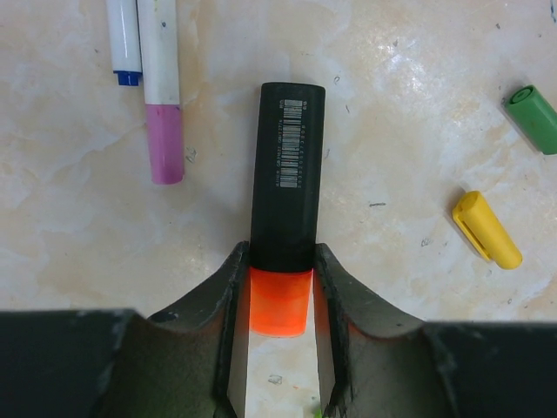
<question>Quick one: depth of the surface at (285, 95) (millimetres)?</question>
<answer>That's 122 millimetres.</answer>
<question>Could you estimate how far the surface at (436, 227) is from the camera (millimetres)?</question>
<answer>Approximately 157 millimetres.</answer>
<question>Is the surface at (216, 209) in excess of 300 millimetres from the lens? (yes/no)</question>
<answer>no</answer>
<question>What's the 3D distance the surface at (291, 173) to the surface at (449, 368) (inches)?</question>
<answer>Straight line: 4.0 inches.</answer>
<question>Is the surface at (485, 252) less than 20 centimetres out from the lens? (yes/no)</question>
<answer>yes</answer>
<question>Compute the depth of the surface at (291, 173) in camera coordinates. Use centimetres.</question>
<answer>Somewhere near 12.9 centimetres.</answer>
